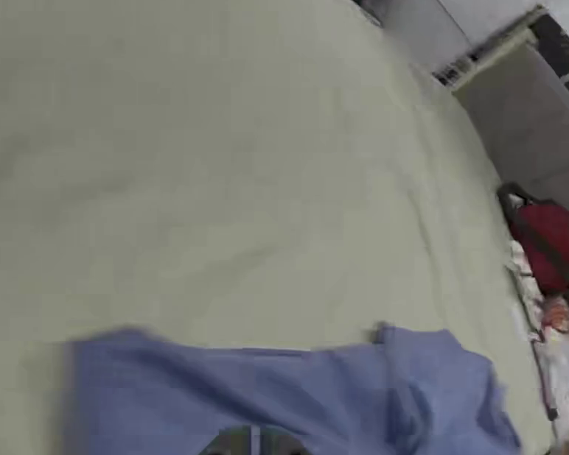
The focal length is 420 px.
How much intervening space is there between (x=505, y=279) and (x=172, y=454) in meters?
0.769

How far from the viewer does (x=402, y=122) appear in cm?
73.9

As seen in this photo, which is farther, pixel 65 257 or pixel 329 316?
pixel 329 316

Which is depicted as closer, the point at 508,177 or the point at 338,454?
the point at 338,454

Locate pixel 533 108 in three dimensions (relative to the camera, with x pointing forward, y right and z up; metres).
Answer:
(1.132, 0.777, 0.374)

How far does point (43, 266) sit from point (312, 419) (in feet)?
0.590

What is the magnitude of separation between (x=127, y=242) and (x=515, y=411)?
600 millimetres

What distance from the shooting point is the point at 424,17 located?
2.906 m

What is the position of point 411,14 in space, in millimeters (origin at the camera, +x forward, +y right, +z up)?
(2996, 1030, 1702)

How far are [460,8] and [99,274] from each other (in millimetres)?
3290

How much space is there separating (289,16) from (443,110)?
0.641 meters

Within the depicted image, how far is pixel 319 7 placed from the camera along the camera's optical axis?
782mm

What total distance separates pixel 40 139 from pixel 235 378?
7.20 inches

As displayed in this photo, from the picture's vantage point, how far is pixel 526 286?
86.7 centimetres

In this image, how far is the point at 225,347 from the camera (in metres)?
0.245

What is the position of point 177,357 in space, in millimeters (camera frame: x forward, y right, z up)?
(206, -55, -68)

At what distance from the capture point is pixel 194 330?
235 millimetres

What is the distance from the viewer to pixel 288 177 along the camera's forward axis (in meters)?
0.384

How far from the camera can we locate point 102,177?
9.49 inches

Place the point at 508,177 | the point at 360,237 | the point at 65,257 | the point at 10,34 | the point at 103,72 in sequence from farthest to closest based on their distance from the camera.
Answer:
the point at 508,177
the point at 360,237
the point at 103,72
the point at 10,34
the point at 65,257

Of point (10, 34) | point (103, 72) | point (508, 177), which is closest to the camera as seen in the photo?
point (10, 34)

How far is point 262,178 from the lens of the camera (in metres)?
0.354

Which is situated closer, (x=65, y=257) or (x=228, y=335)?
(x=65, y=257)
